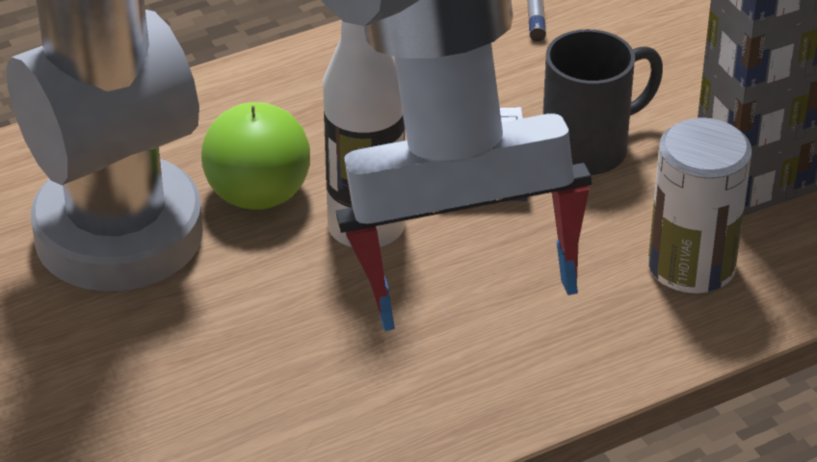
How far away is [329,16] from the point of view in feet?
11.40

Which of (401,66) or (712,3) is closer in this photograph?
(401,66)

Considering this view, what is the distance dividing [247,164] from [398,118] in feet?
0.42

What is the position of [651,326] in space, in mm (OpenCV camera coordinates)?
(178, 70, 1621)

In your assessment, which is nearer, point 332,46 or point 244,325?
point 244,325

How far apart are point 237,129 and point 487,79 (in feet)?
1.92

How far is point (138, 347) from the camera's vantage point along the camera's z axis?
160.5cm

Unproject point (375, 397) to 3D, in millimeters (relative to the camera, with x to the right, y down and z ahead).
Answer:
(-24, 119, 1567)

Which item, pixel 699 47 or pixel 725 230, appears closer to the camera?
pixel 725 230

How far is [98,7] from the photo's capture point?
150.7cm

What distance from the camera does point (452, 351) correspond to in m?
1.60

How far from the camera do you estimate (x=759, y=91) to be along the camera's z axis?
5.342ft

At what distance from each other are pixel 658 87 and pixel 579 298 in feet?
0.72

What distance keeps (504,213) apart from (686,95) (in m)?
0.21

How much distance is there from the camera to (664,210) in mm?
1606

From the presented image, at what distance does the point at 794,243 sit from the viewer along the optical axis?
1688 mm

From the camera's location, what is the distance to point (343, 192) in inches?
65.01
